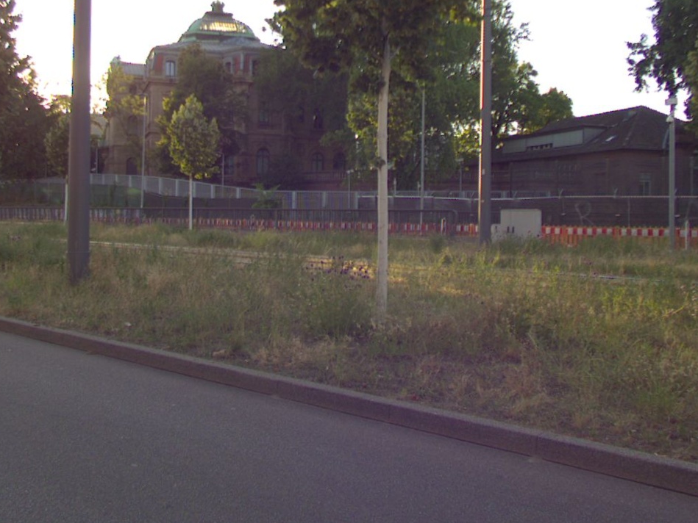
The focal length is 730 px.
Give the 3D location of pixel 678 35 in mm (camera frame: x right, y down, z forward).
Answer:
(16927, -11441, 39060)

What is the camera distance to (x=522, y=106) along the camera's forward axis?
3032 inches

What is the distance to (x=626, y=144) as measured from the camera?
59.0m

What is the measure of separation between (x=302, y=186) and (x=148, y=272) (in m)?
58.9

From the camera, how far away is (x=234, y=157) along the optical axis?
71.9 m

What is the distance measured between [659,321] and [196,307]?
16.6ft

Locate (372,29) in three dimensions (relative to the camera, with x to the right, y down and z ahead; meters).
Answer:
(0.24, -2.28, 7.28)

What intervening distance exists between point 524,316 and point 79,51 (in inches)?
308

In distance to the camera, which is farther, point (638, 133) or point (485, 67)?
point (638, 133)

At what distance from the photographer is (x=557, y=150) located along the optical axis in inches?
2648

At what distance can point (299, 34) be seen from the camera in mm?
7586

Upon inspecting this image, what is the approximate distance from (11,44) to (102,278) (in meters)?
5.57

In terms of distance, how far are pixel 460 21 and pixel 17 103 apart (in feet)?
31.5

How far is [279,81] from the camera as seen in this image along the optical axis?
7243 cm

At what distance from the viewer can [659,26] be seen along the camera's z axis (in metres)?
37.7

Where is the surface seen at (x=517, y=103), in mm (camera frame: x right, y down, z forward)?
(17220, -15896, 76766)

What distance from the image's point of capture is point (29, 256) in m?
13.4

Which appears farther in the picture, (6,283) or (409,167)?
(409,167)

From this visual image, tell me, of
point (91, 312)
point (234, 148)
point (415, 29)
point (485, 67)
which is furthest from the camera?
point (234, 148)

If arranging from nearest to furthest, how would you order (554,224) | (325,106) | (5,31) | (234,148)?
(5,31) < (554,224) < (234,148) < (325,106)

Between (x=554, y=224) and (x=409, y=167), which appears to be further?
(x=409, y=167)

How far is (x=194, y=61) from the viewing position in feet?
234

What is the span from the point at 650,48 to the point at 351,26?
40.5 m
